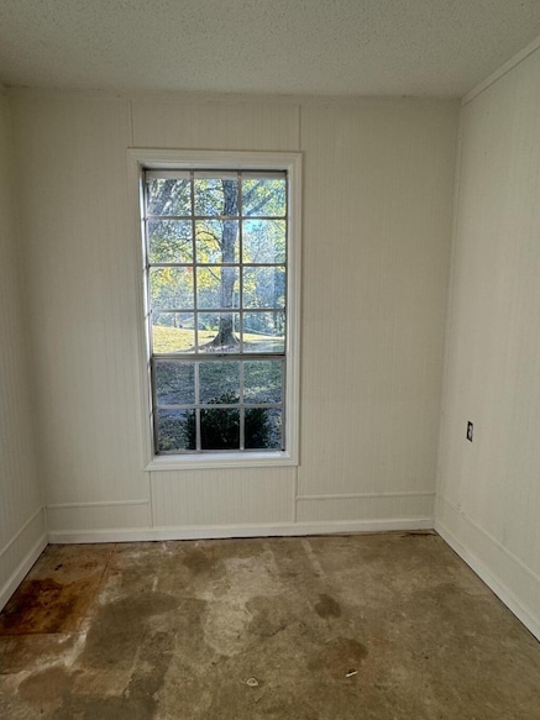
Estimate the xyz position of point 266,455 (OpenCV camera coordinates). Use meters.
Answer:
(-0.03, 0.65, 2.95)

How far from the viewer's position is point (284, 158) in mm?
2674

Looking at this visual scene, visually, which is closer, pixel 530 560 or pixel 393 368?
pixel 530 560

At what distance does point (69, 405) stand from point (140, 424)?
1.50 feet

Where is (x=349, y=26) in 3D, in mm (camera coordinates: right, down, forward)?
(335, -1443, 1951)

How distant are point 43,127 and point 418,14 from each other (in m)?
2.00

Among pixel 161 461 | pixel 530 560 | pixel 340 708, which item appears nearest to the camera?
pixel 340 708

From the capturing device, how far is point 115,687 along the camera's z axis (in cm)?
175

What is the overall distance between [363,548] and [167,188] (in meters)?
2.62

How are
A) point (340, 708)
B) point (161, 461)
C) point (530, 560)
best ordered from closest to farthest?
point (340, 708) → point (530, 560) → point (161, 461)

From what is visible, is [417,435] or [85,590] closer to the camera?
[85,590]

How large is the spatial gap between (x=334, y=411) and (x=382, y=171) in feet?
5.03

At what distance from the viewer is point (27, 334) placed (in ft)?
8.50

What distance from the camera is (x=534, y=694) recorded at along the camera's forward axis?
1.82m

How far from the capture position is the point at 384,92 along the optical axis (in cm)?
262

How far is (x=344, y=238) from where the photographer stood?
2.78 m

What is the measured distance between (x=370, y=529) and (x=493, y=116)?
2.59 meters

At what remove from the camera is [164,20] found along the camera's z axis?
1.86 metres

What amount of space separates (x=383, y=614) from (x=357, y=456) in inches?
38.6

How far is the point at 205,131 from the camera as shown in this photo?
2608 millimetres

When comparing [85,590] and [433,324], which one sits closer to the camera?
[85,590]

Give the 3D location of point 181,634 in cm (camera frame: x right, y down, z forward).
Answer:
(-43, 132, 206)

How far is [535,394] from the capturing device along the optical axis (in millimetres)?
2174
